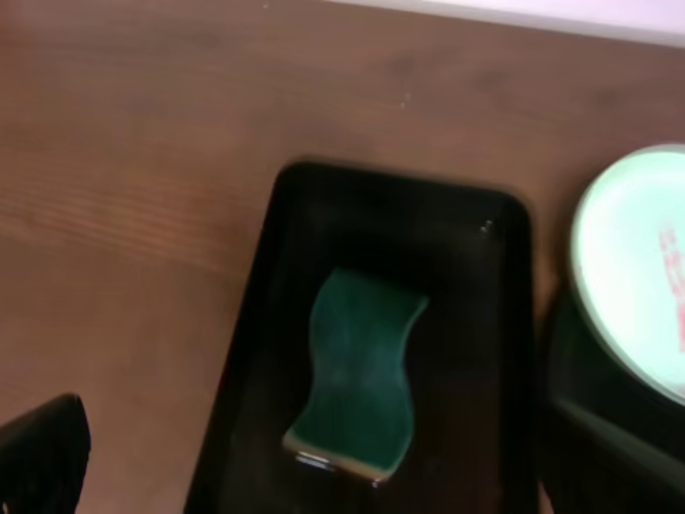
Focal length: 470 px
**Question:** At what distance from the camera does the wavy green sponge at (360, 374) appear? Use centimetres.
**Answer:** It's about 28.6 centimetres away.

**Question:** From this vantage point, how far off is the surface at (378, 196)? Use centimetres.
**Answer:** The camera is 35.1 centimetres from the surface at (378, 196).

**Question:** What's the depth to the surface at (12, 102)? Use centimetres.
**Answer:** I'd say 41.2 centimetres.

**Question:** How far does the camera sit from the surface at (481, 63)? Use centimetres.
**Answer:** It's roughly 45.6 centimetres from the lens.

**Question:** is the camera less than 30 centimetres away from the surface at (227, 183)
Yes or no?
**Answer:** no

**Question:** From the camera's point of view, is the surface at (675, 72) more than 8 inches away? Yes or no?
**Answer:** yes

